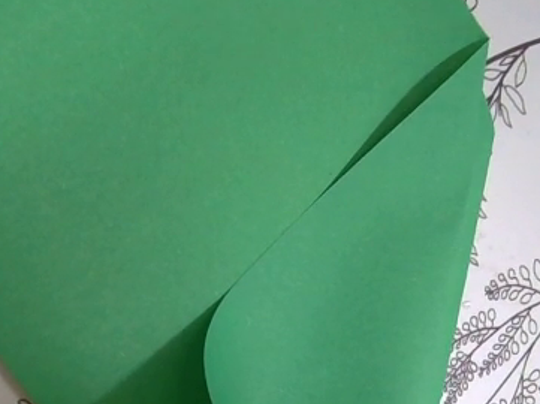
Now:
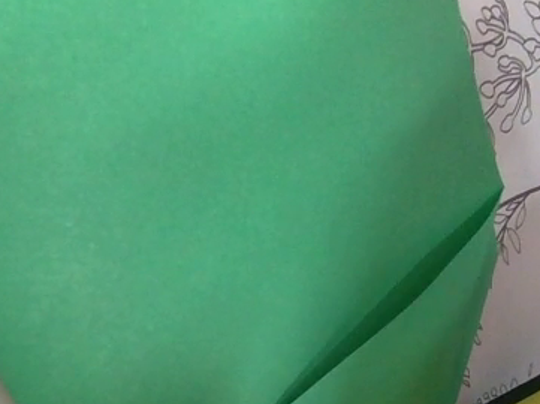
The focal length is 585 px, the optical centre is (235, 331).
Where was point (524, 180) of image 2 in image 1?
[519, 30]
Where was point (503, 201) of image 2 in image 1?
[493, 54]
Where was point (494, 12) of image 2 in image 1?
out of view
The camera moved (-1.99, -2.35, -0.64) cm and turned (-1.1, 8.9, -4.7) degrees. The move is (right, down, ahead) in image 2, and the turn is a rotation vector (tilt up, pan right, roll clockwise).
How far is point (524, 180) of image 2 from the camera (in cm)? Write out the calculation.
In image 1: (519, 30)
Lens distortion: small
Corrected for the turn = (519, 30) rotated by (1.1, -8.9, 4.7) degrees = (438, 55)
Disparity in y = 55 - 180 = -125 px
Pixels from centre = 55 - 331 = -276 px
Depth = (focal length × move down - pixels from centre × move ahead) / disparity = (585 × (-2.35) - (-276) × (-0.64)) / (-125) = (-1374.75 - 176.64) / (-125) = -1551.39 / (-125) = 12.4 cm
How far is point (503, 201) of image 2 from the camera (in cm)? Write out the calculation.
In image 1: (493, 54)
Lens distortion: small
Corrected for the turn = (493, 54) rotated by (1.1, -8.9, 4.7) degrees = (413, 74)
Disparity in y = 74 - 201 = -127 px
Pixels from centre = 74 - 331 = -257 px
Depth = (focal length × move down - pixels from centre × move ahead) / disparity = (585 × (-2.35) - (-257) × (-0.64)) / (-127) = (-1374.75 - 164.48) / (-127) = -1539.23 / (-127) = 12.1 cm
